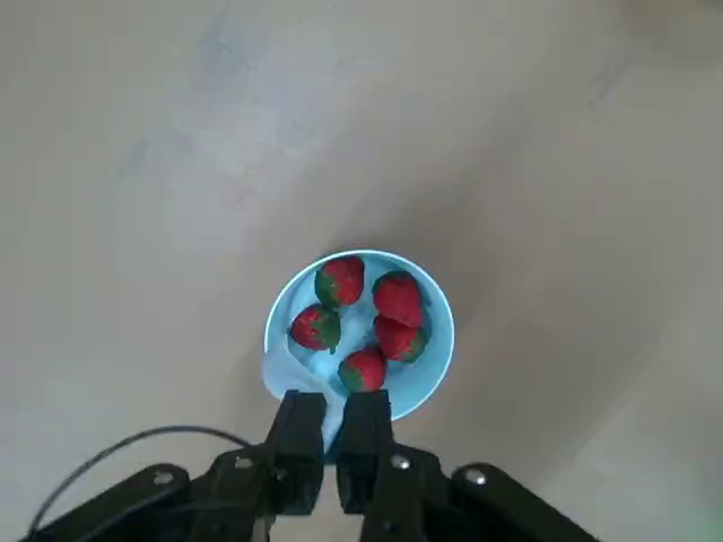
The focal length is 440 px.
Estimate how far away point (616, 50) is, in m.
0.300
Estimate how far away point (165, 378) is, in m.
0.315
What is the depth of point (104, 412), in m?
0.315
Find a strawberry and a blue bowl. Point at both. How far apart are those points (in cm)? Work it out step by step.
Strawberry: at (340, 277), depth: about 28.0 cm
Blue bowl: at (410, 384), depth: about 29.8 cm
Gap in the image plane: about 8.7 cm
Depth gap = 29.8 - 28.0 = 1.8 cm
Straight-line distance = sqrt(gap in the image plane^2 + depth gap^2) = sqrt(8.7^2 + 1.8^2) = 8.9 cm
